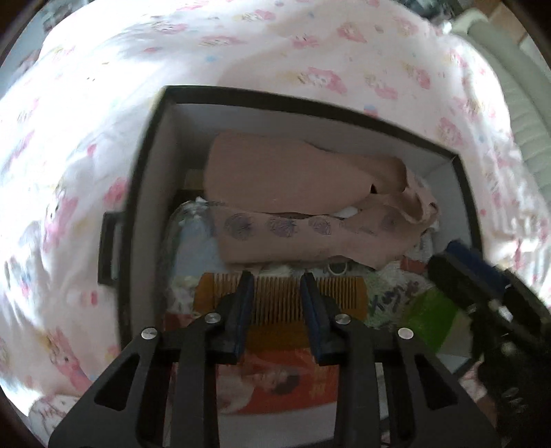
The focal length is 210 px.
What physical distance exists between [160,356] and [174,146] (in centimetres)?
14.3

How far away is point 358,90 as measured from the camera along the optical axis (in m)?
0.292

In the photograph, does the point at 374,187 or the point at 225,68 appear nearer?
the point at 374,187

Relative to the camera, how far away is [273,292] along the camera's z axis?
0.433ft

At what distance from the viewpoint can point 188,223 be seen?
5.69 inches

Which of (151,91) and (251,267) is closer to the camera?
(251,267)

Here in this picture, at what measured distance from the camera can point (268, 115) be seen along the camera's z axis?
138 mm

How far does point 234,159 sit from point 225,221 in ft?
0.169

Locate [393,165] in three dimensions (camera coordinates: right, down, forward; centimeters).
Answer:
(11.7, -5.8, 17.7)

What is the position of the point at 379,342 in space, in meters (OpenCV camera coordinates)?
(0.041, 0.046, 0.066)

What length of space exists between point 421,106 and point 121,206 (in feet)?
1.852

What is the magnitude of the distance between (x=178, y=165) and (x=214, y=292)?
111 millimetres

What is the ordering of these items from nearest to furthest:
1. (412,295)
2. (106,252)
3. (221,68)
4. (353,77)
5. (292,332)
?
(292,332) < (106,252) < (412,295) < (221,68) < (353,77)

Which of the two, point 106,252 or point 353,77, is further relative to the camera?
point 353,77

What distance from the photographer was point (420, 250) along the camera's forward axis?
0.196 meters

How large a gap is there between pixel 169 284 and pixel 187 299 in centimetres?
1.6

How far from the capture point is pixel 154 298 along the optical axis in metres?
0.118

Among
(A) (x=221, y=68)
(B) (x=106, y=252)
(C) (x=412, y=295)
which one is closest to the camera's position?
(B) (x=106, y=252)

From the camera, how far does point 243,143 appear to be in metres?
0.159

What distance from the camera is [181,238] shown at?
0.140m

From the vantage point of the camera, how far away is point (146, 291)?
0.349ft

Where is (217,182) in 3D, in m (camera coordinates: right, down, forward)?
(-0.040, -0.030, 0.146)
